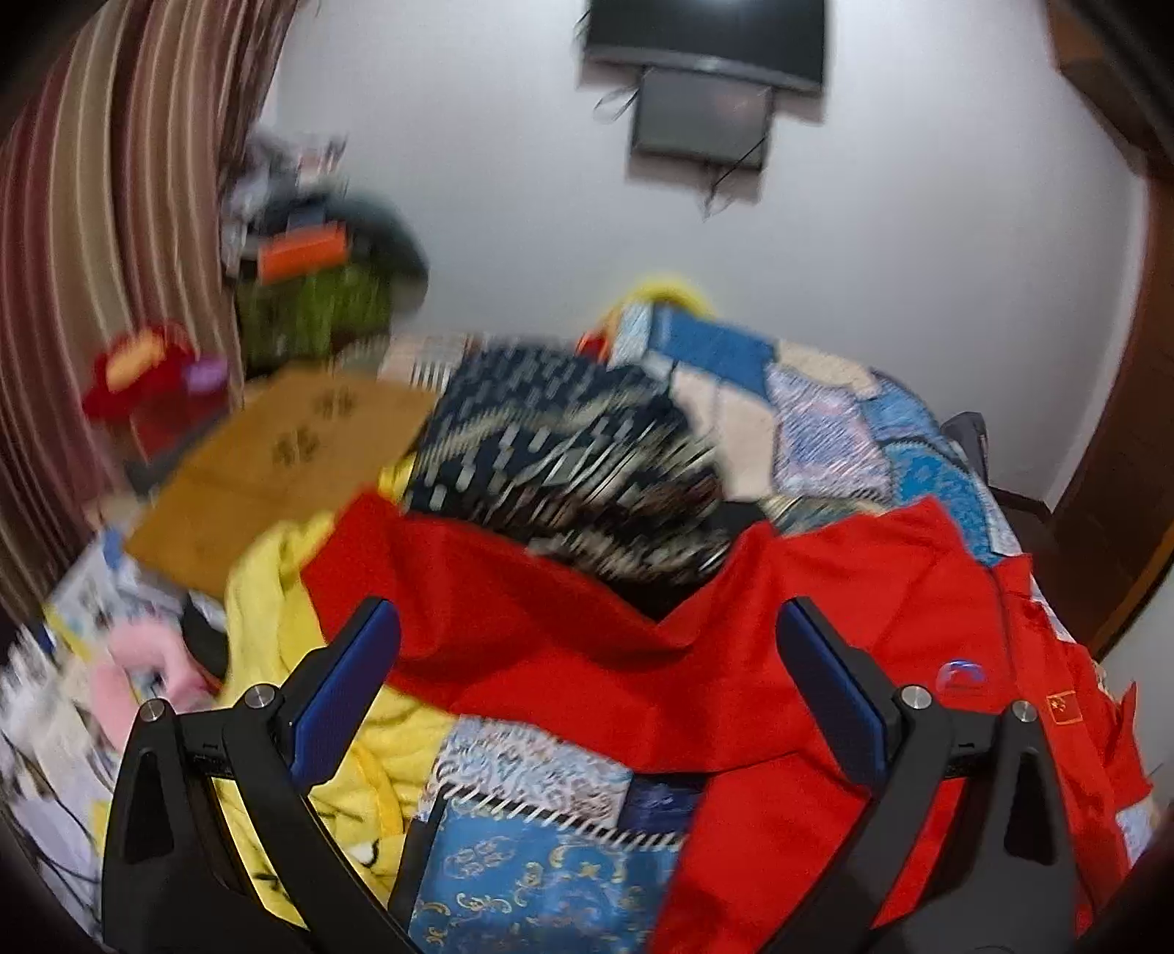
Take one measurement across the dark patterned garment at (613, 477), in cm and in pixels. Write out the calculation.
True size: about 20.8 cm
Edge pixels: (440, 402), (710, 520)
Size in pixels = sqrt((710 - 440)^2 + (520 - 402)^2) = 295 px
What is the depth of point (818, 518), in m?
0.409
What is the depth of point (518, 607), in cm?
27.4
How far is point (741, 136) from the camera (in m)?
0.937
